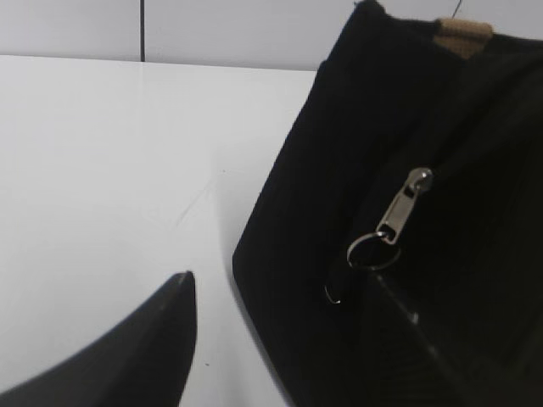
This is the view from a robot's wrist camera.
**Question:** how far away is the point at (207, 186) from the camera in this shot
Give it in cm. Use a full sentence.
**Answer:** The point at (207, 186) appears at a camera distance of 34.5 cm.

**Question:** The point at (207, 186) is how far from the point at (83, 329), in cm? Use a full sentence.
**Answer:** From the point at (83, 329) to the point at (207, 186) it is 14.7 cm.

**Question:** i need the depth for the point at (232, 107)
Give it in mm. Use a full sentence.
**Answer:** From where the picture was taken, the point at (232, 107) is about 445 mm away.

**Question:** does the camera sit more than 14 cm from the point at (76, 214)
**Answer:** yes

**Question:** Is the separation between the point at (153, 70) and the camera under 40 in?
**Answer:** yes

